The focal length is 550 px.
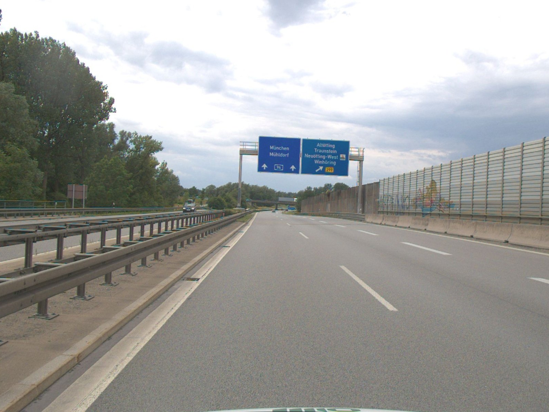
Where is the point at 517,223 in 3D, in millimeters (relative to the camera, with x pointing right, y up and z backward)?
(11417, -768, -25735)

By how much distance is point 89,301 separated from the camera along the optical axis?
25.8 feet

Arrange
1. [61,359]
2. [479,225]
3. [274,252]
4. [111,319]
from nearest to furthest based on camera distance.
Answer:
[61,359] → [111,319] → [274,252] → [479,225]

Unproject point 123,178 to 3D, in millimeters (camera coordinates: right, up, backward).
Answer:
(-21074, 3622, -77890)

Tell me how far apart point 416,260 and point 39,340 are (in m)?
12.4

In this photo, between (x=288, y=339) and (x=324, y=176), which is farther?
(x=324, y=176)

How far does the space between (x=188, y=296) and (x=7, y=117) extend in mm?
70974

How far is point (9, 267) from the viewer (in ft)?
31.2

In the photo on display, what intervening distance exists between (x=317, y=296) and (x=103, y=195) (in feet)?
228

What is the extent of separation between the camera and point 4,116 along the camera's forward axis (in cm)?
7160

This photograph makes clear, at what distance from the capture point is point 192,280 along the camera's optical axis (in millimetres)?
11431

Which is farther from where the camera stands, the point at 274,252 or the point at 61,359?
the point at 274,252

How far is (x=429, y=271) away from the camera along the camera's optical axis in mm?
13372

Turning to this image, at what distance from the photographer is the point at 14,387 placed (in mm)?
4416

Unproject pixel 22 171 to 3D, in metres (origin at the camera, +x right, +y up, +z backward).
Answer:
(-21.75, 2.85, -48.36)

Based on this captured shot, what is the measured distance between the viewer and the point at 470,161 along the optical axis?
32.0m

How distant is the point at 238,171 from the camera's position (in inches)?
2695

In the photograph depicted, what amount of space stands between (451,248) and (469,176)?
12365 mm

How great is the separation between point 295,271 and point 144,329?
656 centimetres

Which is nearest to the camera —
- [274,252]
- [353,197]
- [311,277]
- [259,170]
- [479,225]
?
[311,277]

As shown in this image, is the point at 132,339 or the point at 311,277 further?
the point at 311,277

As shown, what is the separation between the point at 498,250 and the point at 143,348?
16.8 m

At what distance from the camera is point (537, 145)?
79.2 feet
